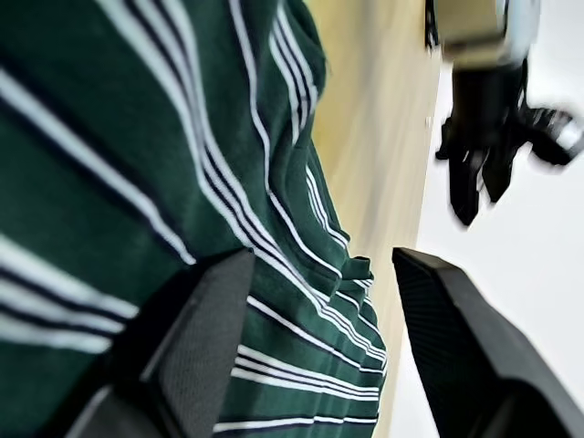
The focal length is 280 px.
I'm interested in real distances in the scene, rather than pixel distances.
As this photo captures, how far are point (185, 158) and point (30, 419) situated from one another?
0.073 metres

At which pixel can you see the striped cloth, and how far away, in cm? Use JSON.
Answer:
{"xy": [100, 146], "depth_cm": 6.4}

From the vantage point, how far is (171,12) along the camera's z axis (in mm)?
76

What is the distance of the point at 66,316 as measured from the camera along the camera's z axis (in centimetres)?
6.4

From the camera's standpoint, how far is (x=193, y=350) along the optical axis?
2.52 inches

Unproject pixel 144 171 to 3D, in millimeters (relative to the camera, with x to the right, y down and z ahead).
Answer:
(-42, -18, 77)

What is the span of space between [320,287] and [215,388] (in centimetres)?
12.3

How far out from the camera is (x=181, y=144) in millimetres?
85

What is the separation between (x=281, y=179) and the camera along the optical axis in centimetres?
13.2

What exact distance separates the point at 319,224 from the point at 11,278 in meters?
0.147

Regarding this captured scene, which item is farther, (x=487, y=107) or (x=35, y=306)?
(x=487, y=107)

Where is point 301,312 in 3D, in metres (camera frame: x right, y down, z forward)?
(0.004, 0.045, 0.161)

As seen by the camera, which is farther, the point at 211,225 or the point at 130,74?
the point at 211,225

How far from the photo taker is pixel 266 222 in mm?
127

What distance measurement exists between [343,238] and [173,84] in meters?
0.164

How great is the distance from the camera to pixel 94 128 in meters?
0.063

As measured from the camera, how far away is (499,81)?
21.9cm

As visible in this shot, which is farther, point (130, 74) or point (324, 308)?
point (324, 308)
